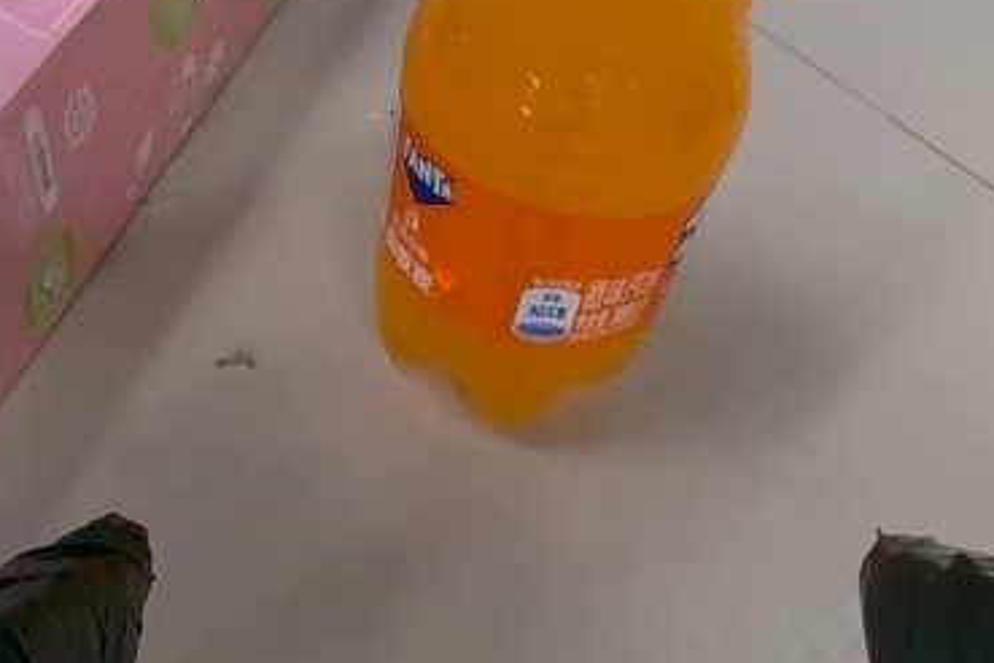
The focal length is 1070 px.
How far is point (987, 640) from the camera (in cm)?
8.1
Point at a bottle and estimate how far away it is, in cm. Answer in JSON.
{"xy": [585, 128], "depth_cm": 15.7}
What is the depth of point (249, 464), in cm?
19.7
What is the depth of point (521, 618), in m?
0.18
